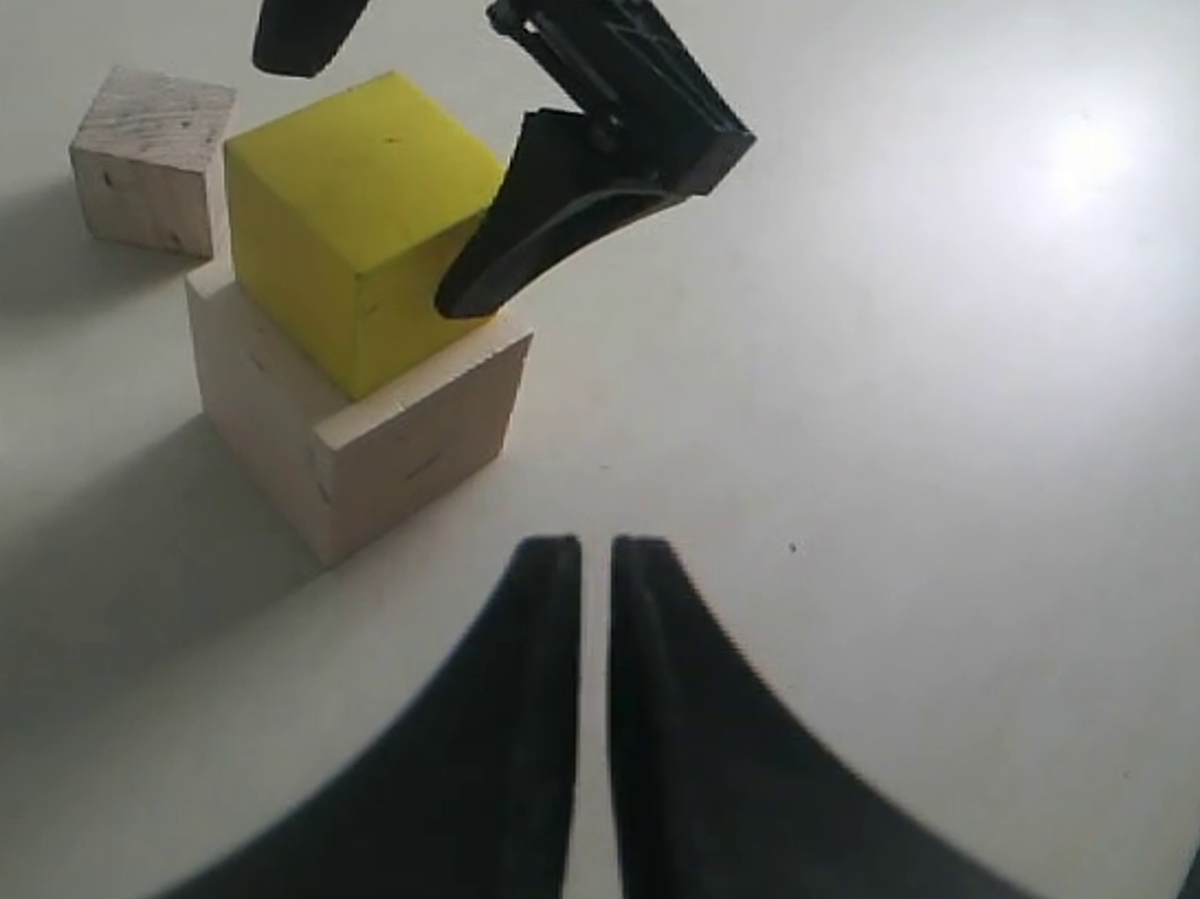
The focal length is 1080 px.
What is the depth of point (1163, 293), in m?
0.56
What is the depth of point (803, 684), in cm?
38.5
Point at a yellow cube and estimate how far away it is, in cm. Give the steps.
Position in the image: (359, 192)
Edge pixels: (298, 110), (446, 344)
Span in the image = sqrt((446 - 298)^2 + (344 - 110)^2) = 277 px
True span: about 8.2 cm
Depth = focal length * true span / span in the image = 1080 * 8.2 / 277 = 32.0 cm
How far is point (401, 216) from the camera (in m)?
0.29
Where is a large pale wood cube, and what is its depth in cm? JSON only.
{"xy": [343, 464], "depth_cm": 32.3}
